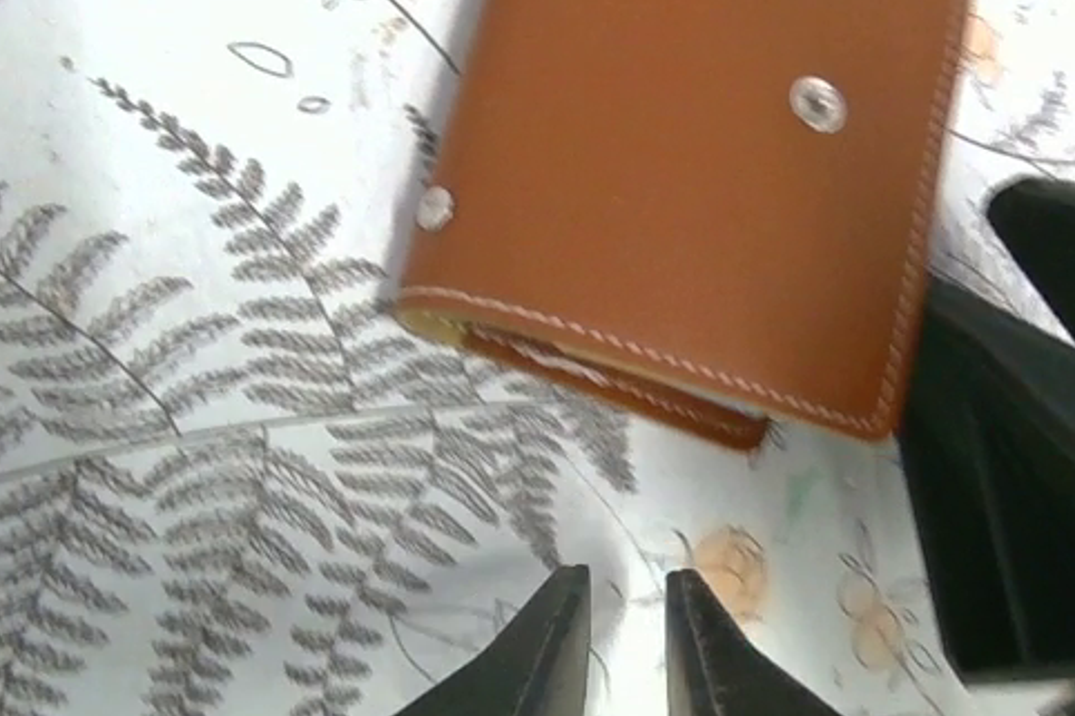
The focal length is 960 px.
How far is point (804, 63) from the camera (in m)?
0.157
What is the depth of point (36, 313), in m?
0.126
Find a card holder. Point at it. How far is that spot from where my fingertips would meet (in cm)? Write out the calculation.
Where the fingertips would meet: pixel (628, 586), depth ≈ 14.9 cm
Card holder: pixel (674, 219), depth ≈ 14.6 cm
Forward = object depth - fingertip depth = 14.6 - 14.9 = -0.3 cm
Right of the fingertips ≈ 0.7 cm
Down from the fingertips ≈ -5.6 cm
Distance = √(forward² + right² + down²) = √((-0.3)² + 0.7² + (-5.6)²) = 5.7 cm
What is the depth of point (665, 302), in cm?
14.4
